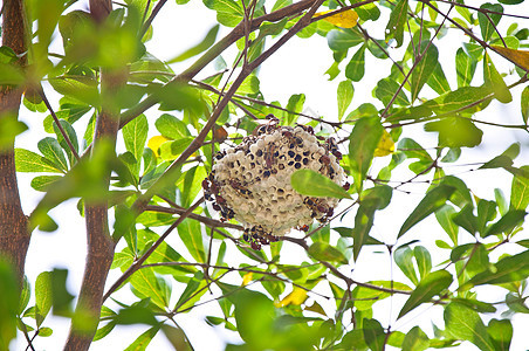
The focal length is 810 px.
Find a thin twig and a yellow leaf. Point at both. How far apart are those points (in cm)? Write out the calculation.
Thin twig: pixel (150, 250), depth ≈ 66.6 cm
Yellow leaf: pixel (341, 18), depth ≈ 72.6 cm
Difference in the image plane ≈ 25.9 cm
Depth difference = 72.6 - 66.6 = 6.0 cm
Distance = √(difference in the image plane² + depth difference²) = √(25.9² + 6.0²) = 26.6 cm
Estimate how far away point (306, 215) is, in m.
0.632
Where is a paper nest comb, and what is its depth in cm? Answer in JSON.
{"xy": [269, 180], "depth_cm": 60.6}
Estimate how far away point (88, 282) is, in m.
0.613
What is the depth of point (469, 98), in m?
0.632
